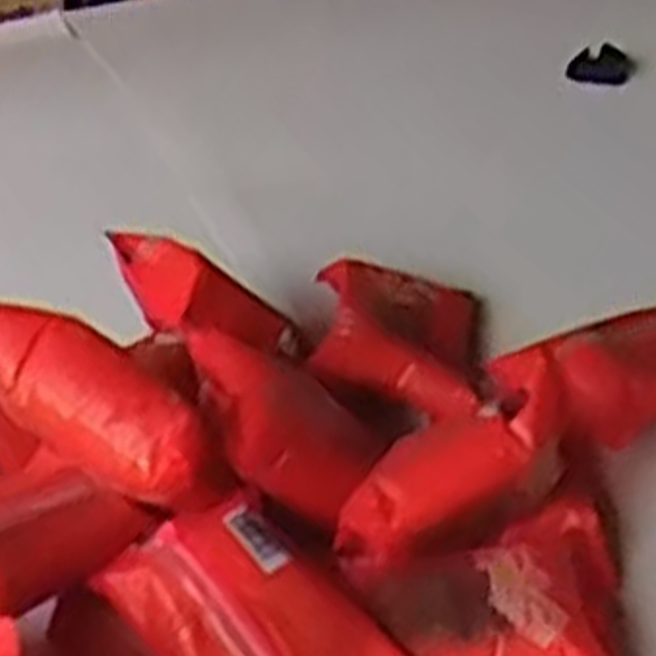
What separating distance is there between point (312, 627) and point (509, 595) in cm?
8.6

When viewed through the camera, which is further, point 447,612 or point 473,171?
point 473,171

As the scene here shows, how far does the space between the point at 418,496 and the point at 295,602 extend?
0.068 m

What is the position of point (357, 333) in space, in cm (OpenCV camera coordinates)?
(1.5, 0.3, 71.6)

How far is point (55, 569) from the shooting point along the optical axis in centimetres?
61.0

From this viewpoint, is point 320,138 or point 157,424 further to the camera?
point 320,138

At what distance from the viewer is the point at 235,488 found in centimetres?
61.9

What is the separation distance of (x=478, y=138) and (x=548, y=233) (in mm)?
103

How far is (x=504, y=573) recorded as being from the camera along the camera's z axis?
0.597 metres

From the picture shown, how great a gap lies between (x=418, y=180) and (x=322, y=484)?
698 millimetres

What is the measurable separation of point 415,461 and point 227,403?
0.085 meters

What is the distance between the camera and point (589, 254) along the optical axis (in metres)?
1.204

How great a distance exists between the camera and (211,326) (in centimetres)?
66.3

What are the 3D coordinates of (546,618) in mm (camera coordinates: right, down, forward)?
(89, 119, 588)

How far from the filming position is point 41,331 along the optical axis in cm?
60.3

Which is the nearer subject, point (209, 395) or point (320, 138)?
point (209, 395)

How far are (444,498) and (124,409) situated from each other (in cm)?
13.7

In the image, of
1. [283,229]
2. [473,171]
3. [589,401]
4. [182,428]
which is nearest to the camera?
[182,428]

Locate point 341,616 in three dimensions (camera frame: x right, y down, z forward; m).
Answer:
(0.005, 0.116, 0.570)

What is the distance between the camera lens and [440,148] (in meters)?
1.229

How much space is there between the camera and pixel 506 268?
1289mm

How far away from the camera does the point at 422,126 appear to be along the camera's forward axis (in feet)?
4.011

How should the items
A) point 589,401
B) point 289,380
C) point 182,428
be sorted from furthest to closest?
point 589,401 → point 289,380 → point 182,428
